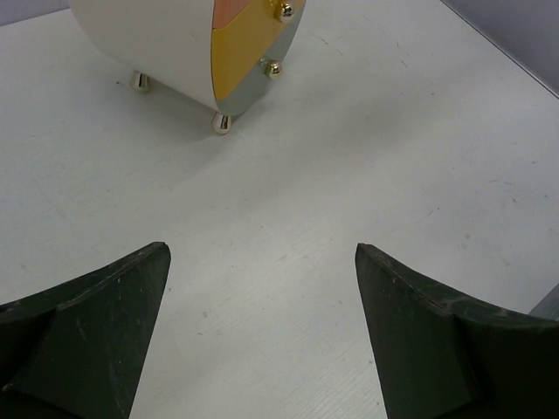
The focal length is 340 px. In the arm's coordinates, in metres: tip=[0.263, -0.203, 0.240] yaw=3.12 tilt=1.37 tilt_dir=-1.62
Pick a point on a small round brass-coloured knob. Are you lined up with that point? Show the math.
Small round brass-coloured knob: at (286, 15)
Spot straight below the gripper: (237, 332)
Error right in the picture ≈ 0.028 m
Error up in the picture ≈ 0.288 m
Picture right, in the arm's axes = (cos(yaw), sin(yaw)) = (cos(3.12), sin(3.12)) = (-1.000, 0.022)
Picture up, in the arm's axes = (-sin(yaw), cos(yaw)) = (-0.022, -1.000)
Move = error right × picture right + error up × picture up = 0.028 × (-1.000, 0.022) + 0.288 × (-0.022, -1.000) = (-0.034, -0.287) m
New position = tip + move = (0.263, -0.203) + (-0.034, -0.287) = (0.229, -0.490) m
Distance to move = √((-0.034)² + (-0.287)²) = 0.289 m
Lined up (within 0.02 m)? 0.289 ≥ 0.02, so no
